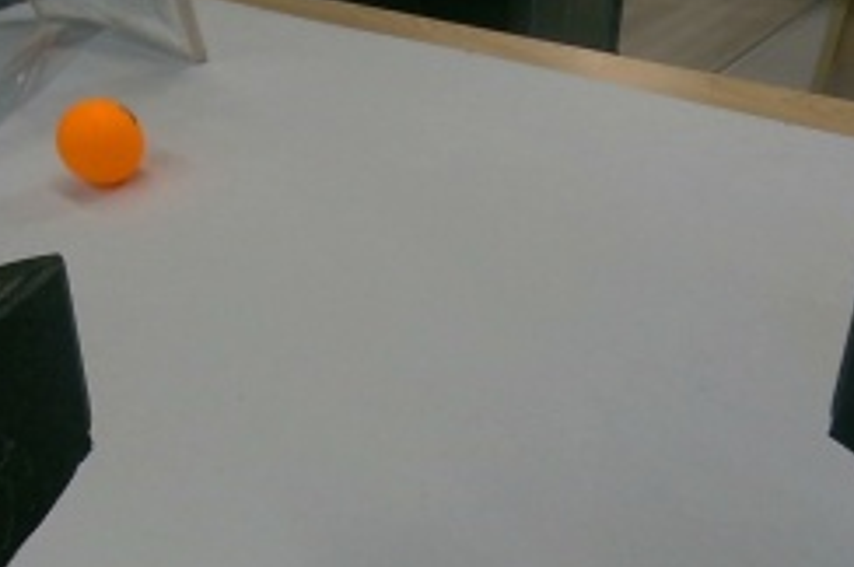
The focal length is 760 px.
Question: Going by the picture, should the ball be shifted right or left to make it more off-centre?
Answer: Left.

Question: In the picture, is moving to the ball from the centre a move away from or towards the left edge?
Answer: Towards.

